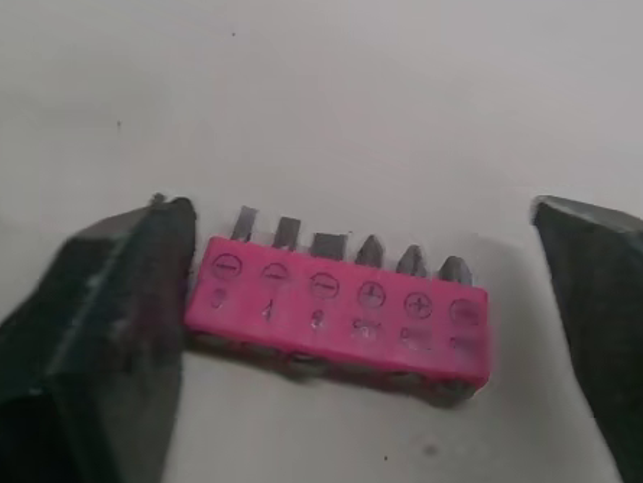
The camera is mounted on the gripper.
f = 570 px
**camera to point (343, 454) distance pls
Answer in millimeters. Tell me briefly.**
The estimated depth of point (343, 454) from the camera is 91 mm.

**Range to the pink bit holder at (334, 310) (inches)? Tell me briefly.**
The camera sees the pink bit holder at (334, 310) at a depth of 3.7 in.

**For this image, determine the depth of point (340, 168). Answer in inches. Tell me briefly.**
The estimated depth of point (340, 168) from the camera is 4.7 in.

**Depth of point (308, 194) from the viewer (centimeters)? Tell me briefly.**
Point (308, 194) has a depth from the camera of 11.5 cm.

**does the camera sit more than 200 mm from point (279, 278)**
No

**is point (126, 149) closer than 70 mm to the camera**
No

